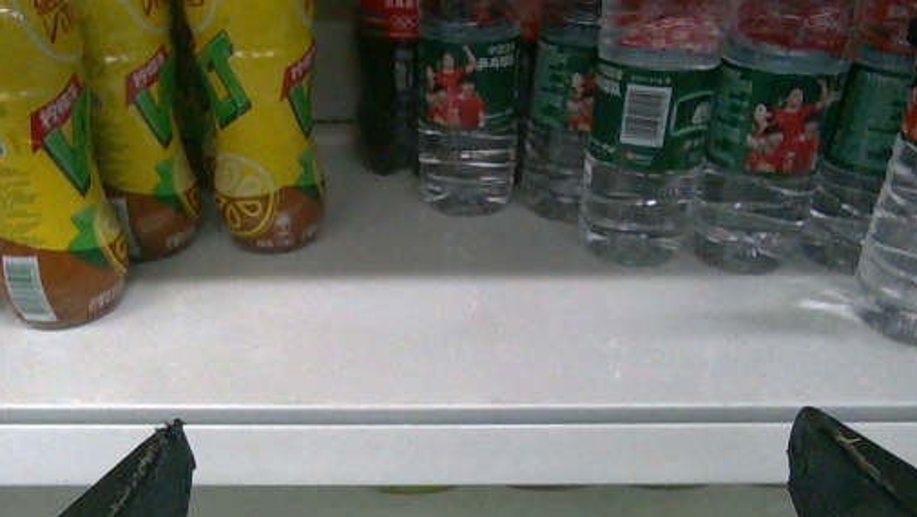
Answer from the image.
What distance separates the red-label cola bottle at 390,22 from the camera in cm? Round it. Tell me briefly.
About 48 cm from the camera.
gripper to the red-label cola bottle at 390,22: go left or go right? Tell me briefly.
I'm going with left.
